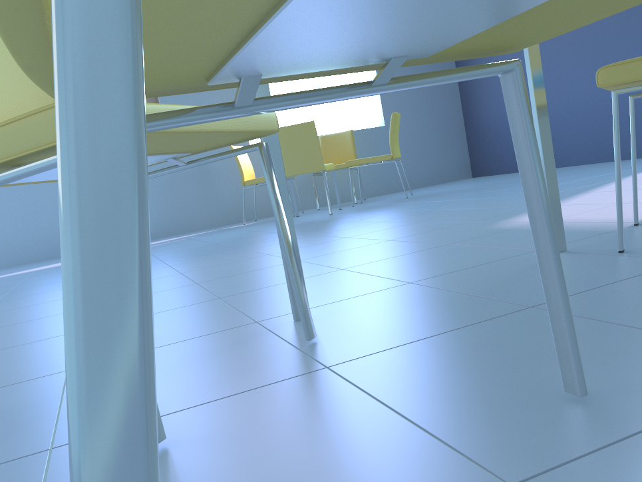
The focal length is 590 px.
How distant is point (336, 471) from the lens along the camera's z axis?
519 mm

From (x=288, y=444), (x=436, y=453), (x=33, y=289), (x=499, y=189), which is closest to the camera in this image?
(x=436, y=453)

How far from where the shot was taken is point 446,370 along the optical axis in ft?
2.36

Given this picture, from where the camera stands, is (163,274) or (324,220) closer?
(163,274)

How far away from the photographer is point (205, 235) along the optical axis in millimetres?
4592

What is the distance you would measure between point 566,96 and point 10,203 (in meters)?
4.84

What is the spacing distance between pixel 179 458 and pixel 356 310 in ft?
1.86

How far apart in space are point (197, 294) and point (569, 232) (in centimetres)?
104

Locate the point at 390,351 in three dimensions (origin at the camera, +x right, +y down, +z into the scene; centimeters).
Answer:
(10, 16, 83)

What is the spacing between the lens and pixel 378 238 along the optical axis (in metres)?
2.28

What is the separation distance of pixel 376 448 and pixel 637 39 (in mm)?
4762

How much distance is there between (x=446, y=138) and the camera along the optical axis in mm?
6456

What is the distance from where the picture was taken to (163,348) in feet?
3.58

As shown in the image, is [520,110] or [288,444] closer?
[520,110]

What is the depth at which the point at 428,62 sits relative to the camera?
0.51 metres

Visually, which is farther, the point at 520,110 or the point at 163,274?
the point at 163,274

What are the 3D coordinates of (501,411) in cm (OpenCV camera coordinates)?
(18, 17, 58)

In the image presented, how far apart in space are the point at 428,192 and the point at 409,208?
155 cm

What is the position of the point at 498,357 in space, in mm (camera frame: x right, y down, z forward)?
(220, 144, 732)

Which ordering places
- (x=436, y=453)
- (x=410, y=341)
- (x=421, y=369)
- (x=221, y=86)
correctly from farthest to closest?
(x=410, y=341)
(x=421, y=369)
(x=436, y=453)
(x=221, y=86)

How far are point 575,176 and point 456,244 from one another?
2.41m

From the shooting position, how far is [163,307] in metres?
1.56

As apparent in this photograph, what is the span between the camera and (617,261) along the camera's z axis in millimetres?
1146
